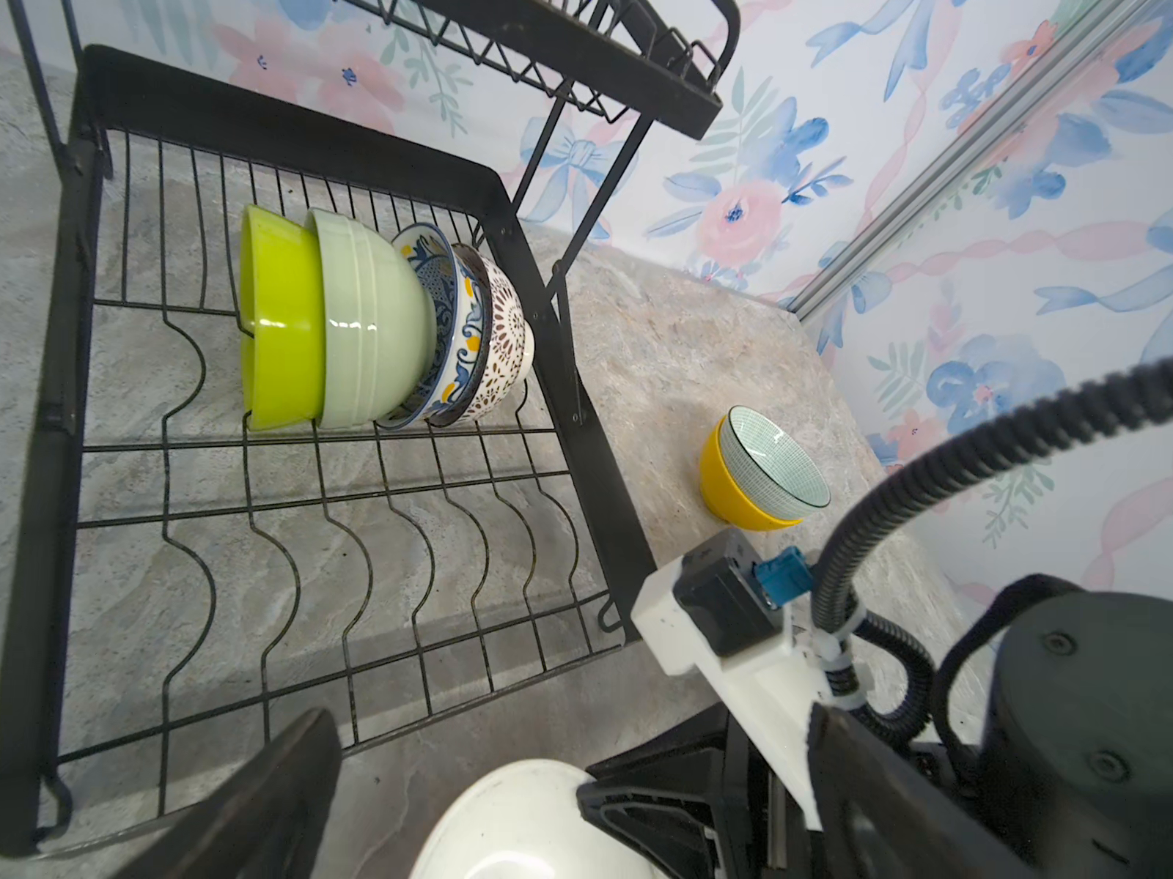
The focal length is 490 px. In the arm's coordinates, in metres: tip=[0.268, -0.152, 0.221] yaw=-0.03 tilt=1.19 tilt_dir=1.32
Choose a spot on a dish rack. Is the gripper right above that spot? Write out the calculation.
Dish rack: pixel (45, 532)
Where the gripper would land: (375, 803)
Gap right in the picture ≈ -0.149 m
Gap up in the picture ≈ 0.072 m
Picture right, in the arm's axes = (cos(yaw), sin(yaw)) = (cos(-0.03), sin(-0.03)) = (1.000, -0.030)
Picture up, in the arm's axes = (-sin(yaw), cos(yaw)) = (0.030, 1.000)
Move = gap right × picture right + gap up × picture up = -0.149 × (1.000, -0.030) + 0.072 × (0.030, 1.000) = (-0.147, 0.076) m
Goal = tip + move = (0.268, -0.152) + (-0.147, 0.076) = (0.121, -0.076) m
Length of the move = √((-0.147)² + 0.076²) = 0.165 m
Lined up (within 0.02 m)? 0.165 ≥ 0.02, so no
